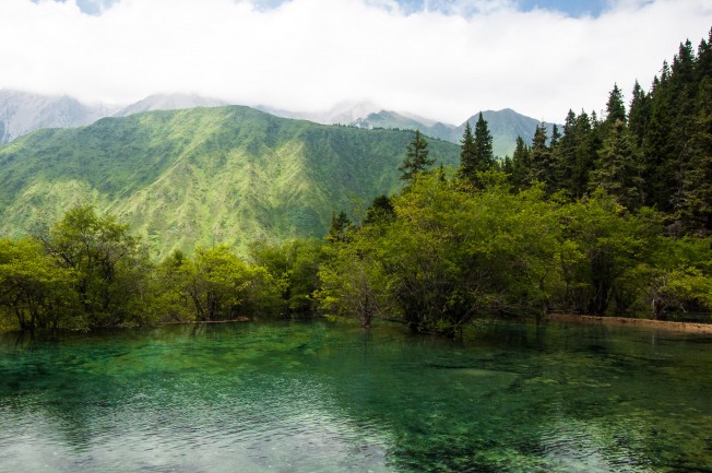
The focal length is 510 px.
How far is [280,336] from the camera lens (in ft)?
169

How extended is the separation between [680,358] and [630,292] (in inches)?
1391

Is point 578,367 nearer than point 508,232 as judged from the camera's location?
Yes

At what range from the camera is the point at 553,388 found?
27.3 meters

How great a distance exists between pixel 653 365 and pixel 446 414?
19410 mm

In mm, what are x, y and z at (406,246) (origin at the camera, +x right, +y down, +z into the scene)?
(4087, 886, 45279)

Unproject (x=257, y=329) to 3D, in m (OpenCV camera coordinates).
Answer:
(-12.09, 11.24, 60.70)

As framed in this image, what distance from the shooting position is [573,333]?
52.9 metres

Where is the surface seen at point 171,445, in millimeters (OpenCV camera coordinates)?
(-6284, 7119, 16722)

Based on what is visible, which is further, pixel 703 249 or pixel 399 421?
pixel 703 249

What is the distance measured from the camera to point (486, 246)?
4331 cm

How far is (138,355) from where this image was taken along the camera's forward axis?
36837mm

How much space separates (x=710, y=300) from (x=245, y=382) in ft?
136

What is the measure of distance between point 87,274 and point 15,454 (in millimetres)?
43272

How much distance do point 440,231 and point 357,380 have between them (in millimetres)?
20451

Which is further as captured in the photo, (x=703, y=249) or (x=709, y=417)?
(x=703, y=249)

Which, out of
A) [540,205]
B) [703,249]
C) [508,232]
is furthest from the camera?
[703,249]

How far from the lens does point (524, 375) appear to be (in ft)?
100

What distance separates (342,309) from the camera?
63.8 meters

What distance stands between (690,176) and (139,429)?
3380 inches

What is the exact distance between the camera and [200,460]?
50.5 feet

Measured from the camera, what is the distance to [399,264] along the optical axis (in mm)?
47295

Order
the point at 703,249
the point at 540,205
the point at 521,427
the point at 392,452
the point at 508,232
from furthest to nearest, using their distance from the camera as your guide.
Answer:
the point at 703,249 > the point at 540,205 > the point at 508,232 > the point at 521,427 > the point at 392,452
